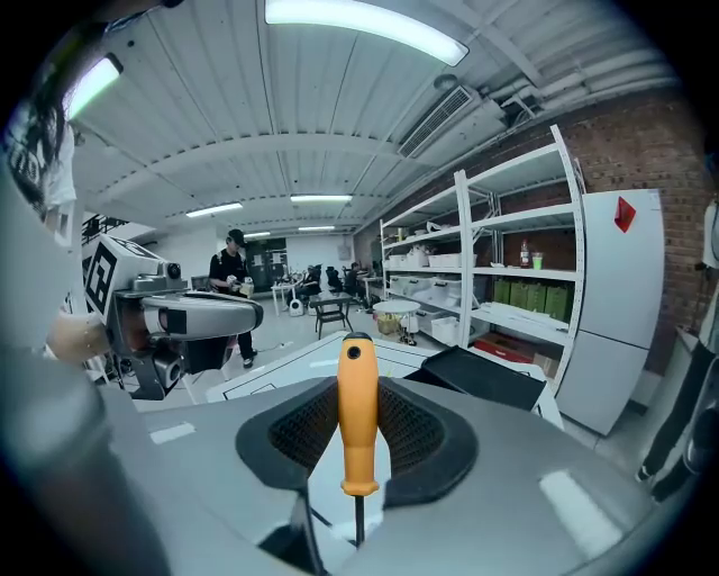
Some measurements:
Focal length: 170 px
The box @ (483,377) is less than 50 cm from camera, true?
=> yes
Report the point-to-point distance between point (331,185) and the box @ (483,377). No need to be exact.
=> About 399 cm.
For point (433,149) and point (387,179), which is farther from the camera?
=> Point (387,179), I'd say.
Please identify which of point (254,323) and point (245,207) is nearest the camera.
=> I'd say point (254,323).
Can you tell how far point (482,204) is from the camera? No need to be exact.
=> About 176 cm from the camera.
